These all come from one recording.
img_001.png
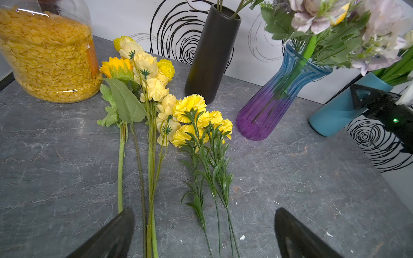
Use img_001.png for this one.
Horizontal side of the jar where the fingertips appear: right
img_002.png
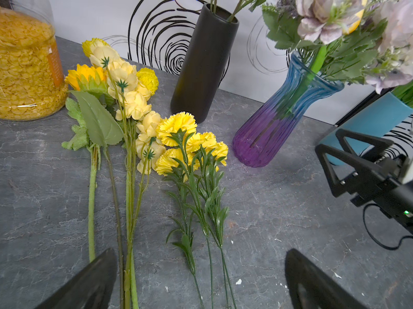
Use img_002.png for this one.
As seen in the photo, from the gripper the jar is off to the left.
